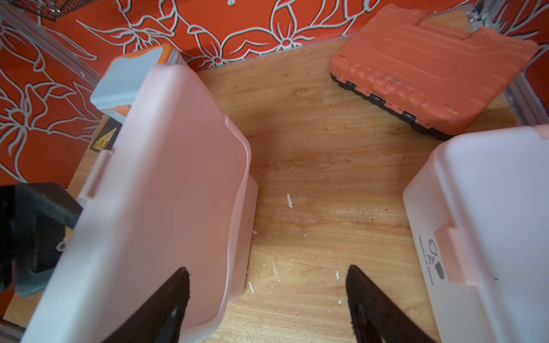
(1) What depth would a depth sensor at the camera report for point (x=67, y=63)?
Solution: Approx. 65.9 centimetres.
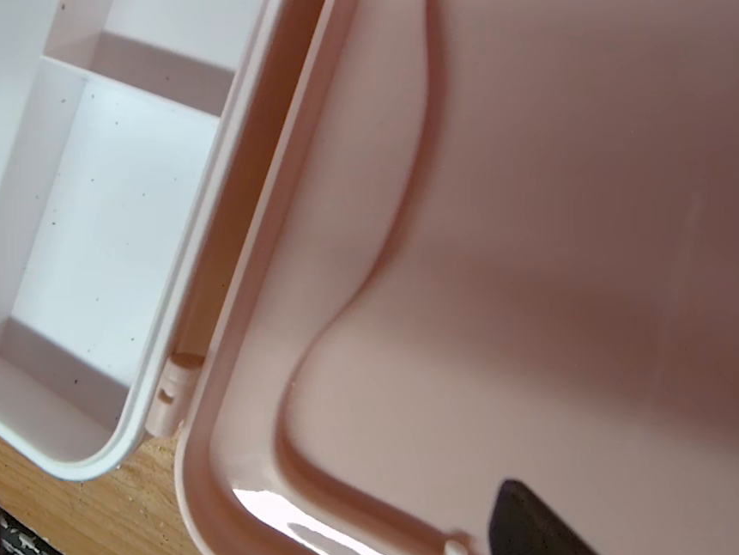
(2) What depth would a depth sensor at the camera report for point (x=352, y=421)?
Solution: Approx. 18.1 centimetres.
